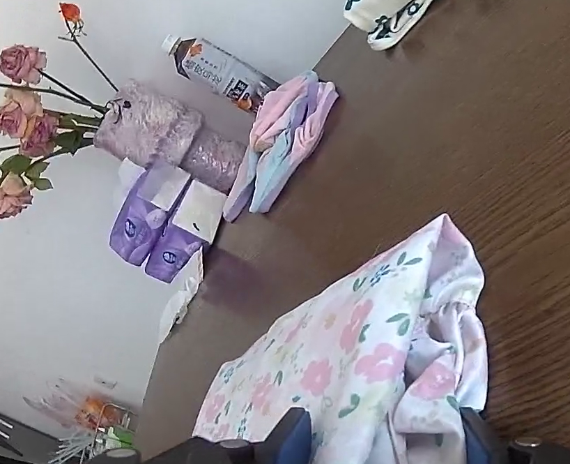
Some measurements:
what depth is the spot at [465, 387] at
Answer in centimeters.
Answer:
Approximately 13.0 centimeters
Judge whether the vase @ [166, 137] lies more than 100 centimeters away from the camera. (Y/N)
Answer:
N
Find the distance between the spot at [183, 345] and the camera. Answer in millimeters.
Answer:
Approximately 631 millimeters
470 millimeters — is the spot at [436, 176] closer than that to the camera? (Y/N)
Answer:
Y
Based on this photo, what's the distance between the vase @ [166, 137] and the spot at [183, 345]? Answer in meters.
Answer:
Approximately 0.333 meters
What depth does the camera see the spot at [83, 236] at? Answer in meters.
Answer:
Approximately 1.198 meters
